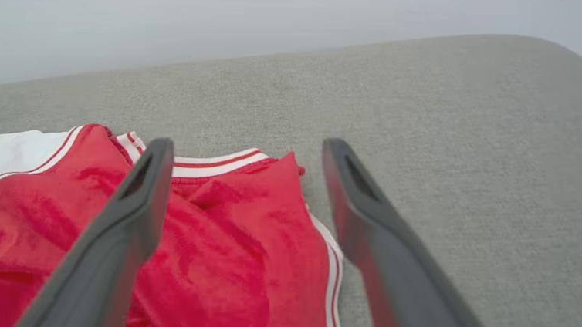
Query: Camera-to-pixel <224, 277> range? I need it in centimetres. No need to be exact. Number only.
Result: 22
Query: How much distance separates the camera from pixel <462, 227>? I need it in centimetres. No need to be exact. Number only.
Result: 26
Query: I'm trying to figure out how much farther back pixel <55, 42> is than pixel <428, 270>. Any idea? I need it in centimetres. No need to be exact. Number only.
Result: 52
